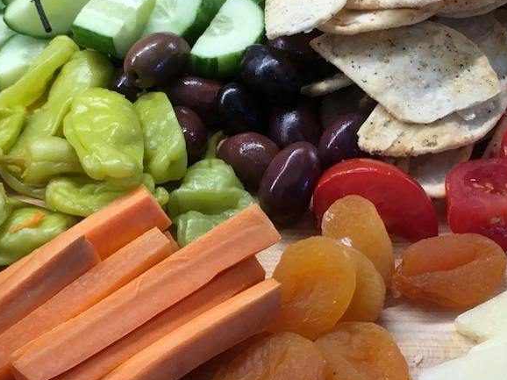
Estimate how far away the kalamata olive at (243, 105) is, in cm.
42.4
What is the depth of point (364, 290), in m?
0.359
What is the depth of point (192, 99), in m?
0.428
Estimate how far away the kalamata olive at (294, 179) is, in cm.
39.3
